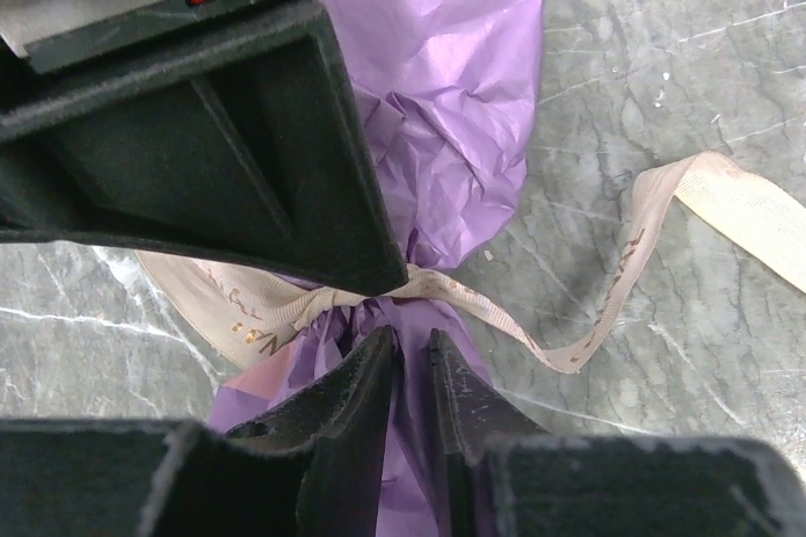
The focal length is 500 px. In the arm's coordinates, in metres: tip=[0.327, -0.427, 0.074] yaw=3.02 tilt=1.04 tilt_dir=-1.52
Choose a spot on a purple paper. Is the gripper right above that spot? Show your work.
Purple paper: pixel (441, 55)
Where the gripper would land: (412, 340)
Error right in the image ~ 0.005 m
Error up in the image ~ 0.096 m
Image right, in the arm's axes = (cos(yaw), sin(yaw)) = (cos(3.02), sin(3.02)) = (-0.993, 0.121)
Image up, in the arm's axes = (-sin(yaw), cos(yaw)) = (-0.121, -0.993)
Move = error right * image right + error up * image up = 0.005 * (-0.993, 0.121) + 0.096 * (-0.121, -0.993) = (-0.017, -0.095) m
Target = tip + move = (0.327, -0.427) + (-0.017, -0.095) = (0.310, -0.522) m
Length of the move = sqrt((-0.017)**2 + (-0.095)**2) = 0.097 m
Lined up (within 0.02 m)? 0.097 >= 0.02, so no
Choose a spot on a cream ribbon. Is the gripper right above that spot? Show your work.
Cream ribbon: pixel (249, 312)
Where the gripper would land: (412, 340)
Error right in the image ~ -0.067 m
Error up in the image ~ 0.010 m
Image right, in the arm's axes = (cos(yaw), sin(yaw)) = (cos(3.02), sin(3.02)) = (-0.993, 0.121)
Image up, in the arm's axes = (-sin(yaw), cos(yaw)) = (-0.121, -0.993)
Move = error right * image right + error up * image up = -0.067 * (-0.993, 0.121) + 0.010 * (-0.121, -0.993) = (0.065, -0.018) m
Target = tip + move = (0.327, -0.427) + (0.065, -0.018) = (0.392, -0.445) m
Length of the move = sqrt(0.065**2 + (-0.018)**2) = 0.067 m
Lined up (within 0.02 m)? 0.067 >= 0.02, so no
